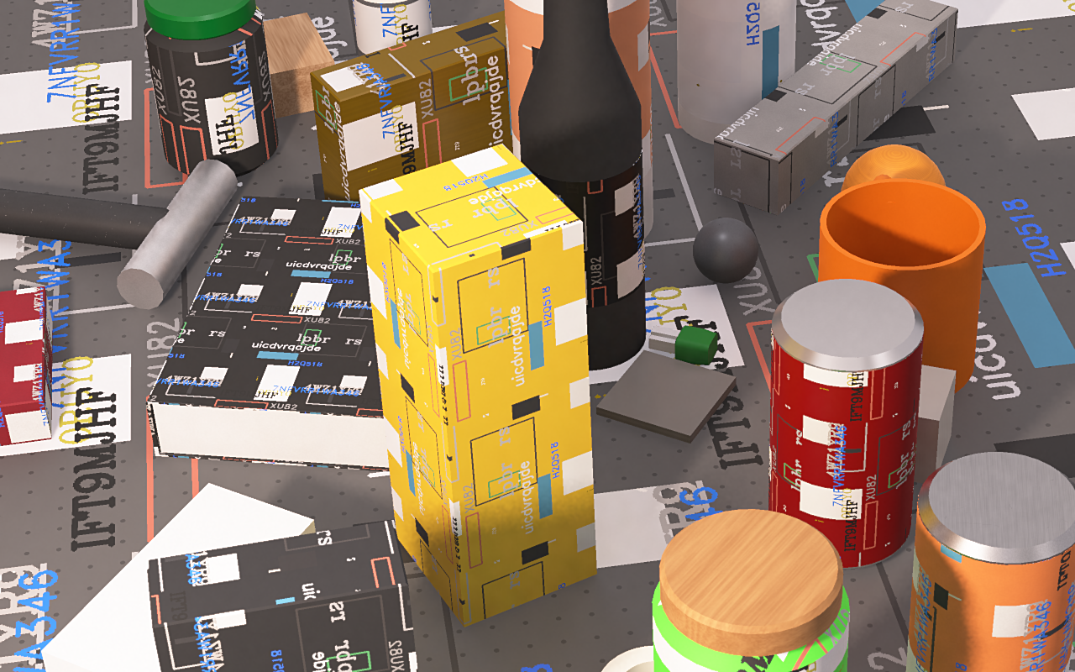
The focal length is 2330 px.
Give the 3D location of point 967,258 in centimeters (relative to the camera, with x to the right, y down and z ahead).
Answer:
(20.6, -3.7, 111.6)

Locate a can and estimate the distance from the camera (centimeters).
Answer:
(846, 415), 100.5 centimeters

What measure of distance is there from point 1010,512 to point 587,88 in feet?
1.030

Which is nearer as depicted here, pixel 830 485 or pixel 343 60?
pixel 830 485

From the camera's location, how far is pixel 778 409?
1.030 metres

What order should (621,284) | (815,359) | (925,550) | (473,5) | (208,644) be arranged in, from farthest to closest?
(473,5) → (621,284) → (815,359) → (925,550) → (208,644)

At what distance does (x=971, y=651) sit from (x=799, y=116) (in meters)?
0.461

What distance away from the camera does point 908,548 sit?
3.523 ft

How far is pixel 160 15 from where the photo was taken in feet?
4.244

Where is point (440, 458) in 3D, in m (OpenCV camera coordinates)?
(-0.042, 0.052, 0.996)

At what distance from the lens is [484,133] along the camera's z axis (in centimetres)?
130.5

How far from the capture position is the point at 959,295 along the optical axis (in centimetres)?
112.6

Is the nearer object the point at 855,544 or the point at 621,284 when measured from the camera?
the point at 855,544

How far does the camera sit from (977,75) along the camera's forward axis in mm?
1410

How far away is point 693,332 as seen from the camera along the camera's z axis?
46.91 inches

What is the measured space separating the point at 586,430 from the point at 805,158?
0.343 meters

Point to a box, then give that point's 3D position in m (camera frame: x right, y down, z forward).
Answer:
(833, 103), at (0.168, -0.132, 1.319)

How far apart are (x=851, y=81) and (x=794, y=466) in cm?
37.0

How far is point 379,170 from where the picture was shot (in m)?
1.281
